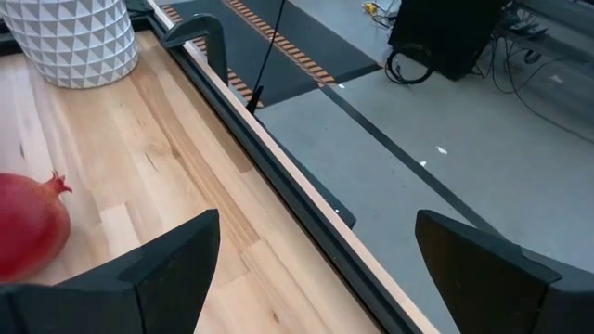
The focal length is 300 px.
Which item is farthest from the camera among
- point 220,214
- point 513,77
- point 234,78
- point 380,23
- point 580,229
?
point 380,23

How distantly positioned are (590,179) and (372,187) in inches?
46.28

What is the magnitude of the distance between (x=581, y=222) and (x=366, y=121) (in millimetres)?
1085

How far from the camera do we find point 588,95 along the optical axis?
6.669 ft

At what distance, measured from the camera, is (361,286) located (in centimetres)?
24.8

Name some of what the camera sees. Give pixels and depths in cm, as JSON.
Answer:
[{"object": "pomegranate", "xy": [29, 227], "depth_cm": 20.9}, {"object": "white patterned pot", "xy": [74, 37], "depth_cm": 34.7}]

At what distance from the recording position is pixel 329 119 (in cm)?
165.0

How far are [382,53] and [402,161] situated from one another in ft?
3.408

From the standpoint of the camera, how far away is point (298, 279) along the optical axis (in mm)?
262

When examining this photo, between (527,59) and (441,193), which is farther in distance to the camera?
(527,59)

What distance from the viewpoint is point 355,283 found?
0.251m

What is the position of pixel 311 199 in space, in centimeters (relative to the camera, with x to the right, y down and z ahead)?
(1.6, 3.1, 29.8)

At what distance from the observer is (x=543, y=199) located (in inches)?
56.04

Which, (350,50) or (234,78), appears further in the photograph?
(350,50)

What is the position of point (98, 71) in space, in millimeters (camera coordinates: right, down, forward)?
(-253, -124, 385)

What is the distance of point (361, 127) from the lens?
162.9 centimetres

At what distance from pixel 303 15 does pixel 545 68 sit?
1859 millimetres

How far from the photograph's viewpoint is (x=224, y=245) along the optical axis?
0.275 m
